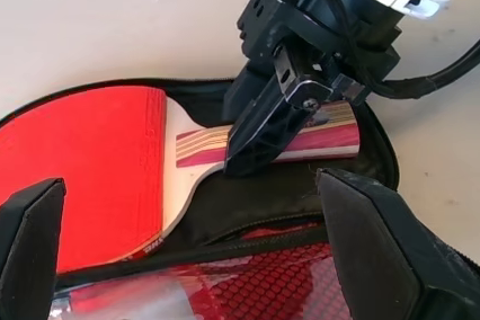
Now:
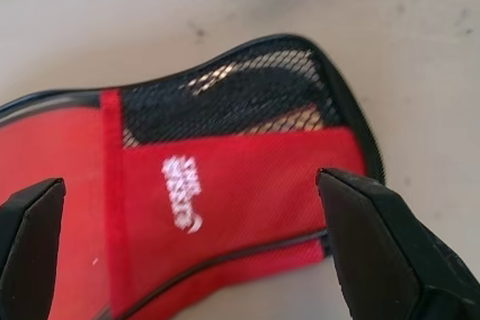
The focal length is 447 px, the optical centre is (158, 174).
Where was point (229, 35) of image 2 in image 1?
hidden
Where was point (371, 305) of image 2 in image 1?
on the gripper
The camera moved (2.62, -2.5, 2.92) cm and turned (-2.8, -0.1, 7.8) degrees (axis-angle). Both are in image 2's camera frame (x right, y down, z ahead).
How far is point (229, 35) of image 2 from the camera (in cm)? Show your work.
In image 1: hidden, so can't triangulate
Depth by eye: about 28.8 cm
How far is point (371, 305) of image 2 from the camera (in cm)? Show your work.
In image 1: it moves with the camera, so can't triangulate
Depth by eye: about 9.2 cm
